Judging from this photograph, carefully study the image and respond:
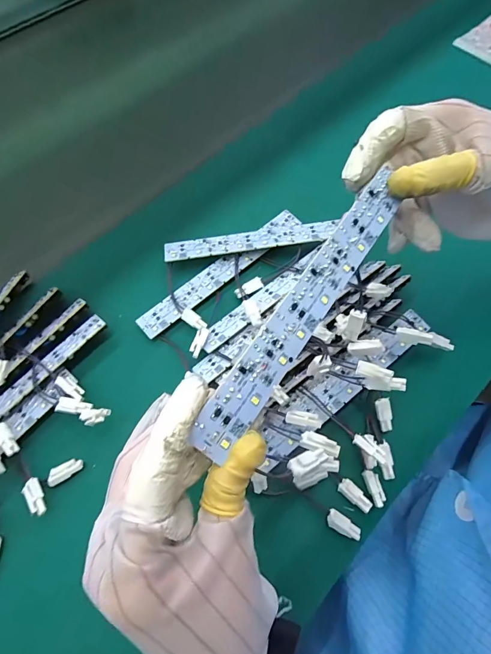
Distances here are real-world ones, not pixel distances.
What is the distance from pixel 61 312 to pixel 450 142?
1.087 feet

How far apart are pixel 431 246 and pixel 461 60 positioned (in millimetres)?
470

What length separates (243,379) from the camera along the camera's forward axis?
169 millimetres

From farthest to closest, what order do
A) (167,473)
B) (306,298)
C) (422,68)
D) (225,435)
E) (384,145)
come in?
(422,68)
(384,145)
(306,298)
(225,435)
(167,473)

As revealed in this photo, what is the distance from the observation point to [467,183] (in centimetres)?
20.7

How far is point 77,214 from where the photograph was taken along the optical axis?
1.671 ft

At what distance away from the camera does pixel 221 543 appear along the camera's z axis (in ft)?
0.49

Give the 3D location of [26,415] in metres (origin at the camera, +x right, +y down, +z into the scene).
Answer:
(-0.181, 0.073, 0.302)

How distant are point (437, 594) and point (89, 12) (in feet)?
2.72

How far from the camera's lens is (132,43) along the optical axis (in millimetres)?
615

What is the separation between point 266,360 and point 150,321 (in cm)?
18.8

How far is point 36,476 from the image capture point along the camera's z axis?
0.29 m

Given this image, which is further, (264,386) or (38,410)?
(38,410)

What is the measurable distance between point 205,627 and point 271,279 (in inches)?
10.68

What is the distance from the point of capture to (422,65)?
1.669 feet

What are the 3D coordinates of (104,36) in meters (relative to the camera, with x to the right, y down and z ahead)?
(-0.232, -0.480, 0.603)

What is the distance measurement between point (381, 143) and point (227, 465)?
0.20 m

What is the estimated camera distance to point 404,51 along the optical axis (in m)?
0.50

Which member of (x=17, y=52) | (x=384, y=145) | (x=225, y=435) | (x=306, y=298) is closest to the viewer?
(x=225, y=435)

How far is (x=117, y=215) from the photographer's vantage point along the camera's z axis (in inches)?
19.54

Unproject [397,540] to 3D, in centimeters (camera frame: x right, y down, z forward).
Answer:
(12.7, 17.8, 30.5)

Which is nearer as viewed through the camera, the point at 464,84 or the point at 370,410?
the point at 370,410

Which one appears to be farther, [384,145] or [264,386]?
[384,145]
